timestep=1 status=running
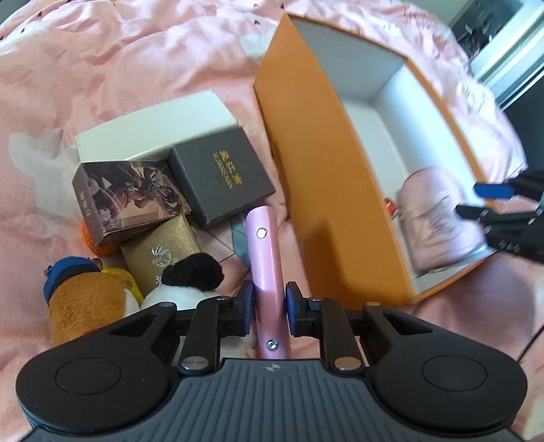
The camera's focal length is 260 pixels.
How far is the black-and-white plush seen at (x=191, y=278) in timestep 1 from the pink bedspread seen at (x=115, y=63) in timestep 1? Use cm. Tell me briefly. ~28.4 cm
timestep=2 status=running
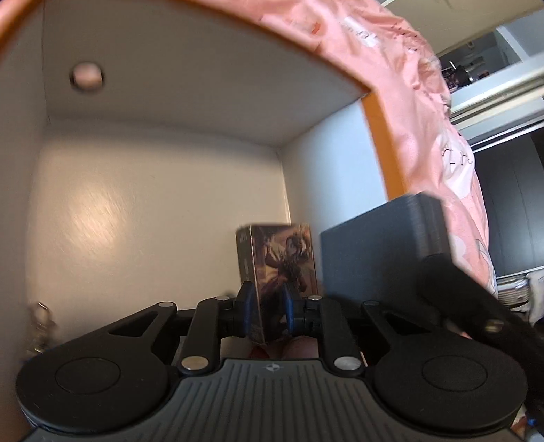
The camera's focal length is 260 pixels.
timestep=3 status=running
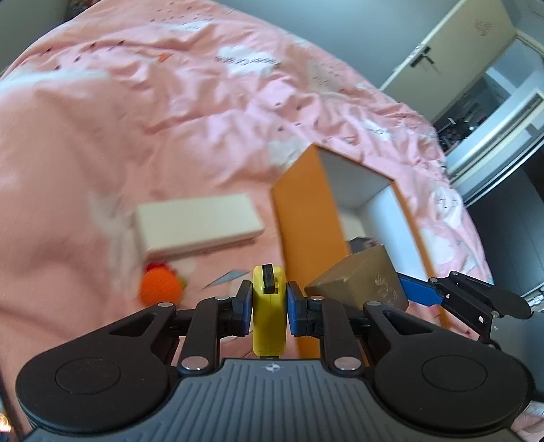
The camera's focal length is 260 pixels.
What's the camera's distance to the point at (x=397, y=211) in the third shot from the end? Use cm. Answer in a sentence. It's 30.2 cm away.
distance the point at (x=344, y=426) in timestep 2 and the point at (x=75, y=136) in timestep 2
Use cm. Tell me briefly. About 20.5 cm, straight-line.
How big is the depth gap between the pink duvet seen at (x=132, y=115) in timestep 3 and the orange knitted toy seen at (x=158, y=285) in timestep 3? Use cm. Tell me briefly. About 8.4 cm further away.
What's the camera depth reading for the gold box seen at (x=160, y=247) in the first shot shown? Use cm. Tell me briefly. 18.2 cm or so.
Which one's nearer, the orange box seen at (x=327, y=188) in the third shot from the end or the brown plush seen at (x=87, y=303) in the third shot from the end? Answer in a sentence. The closer one is the brown plush.
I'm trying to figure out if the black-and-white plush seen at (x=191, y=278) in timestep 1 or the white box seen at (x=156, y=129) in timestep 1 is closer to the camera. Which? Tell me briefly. The black-and-white plush.
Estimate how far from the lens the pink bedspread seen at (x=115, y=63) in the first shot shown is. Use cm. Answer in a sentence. I'd say 23.2 cm.
